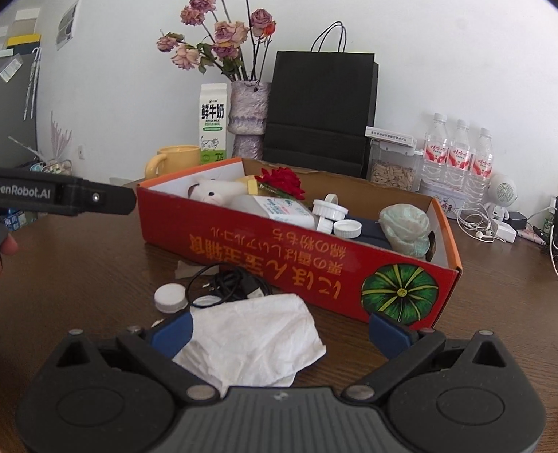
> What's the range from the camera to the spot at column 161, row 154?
~0.487 meters
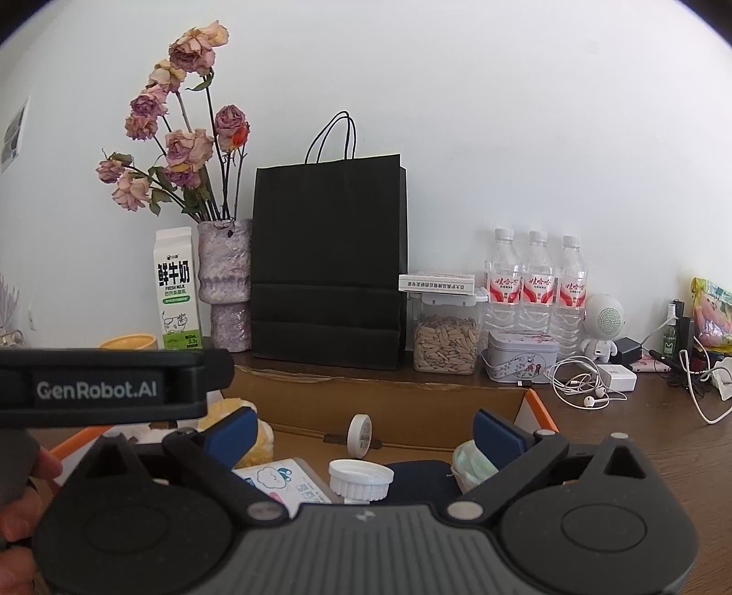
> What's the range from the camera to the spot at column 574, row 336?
~0.517 meters
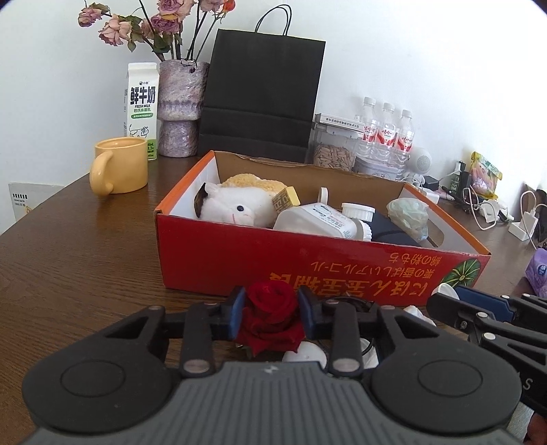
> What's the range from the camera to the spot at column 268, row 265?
~0.188 meters
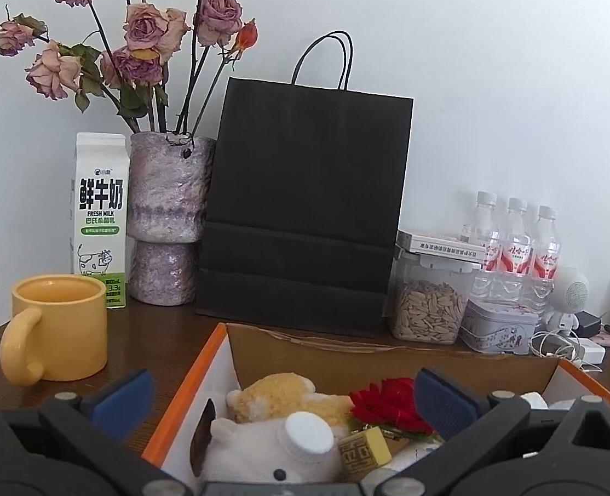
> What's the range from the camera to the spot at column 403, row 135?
~0.512 meters
